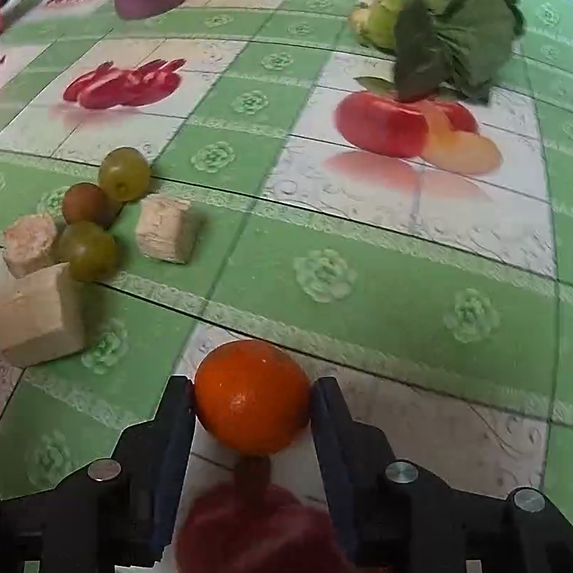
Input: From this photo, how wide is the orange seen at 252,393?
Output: 3.2 centimetres
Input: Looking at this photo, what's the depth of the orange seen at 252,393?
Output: 10.8 centimetres
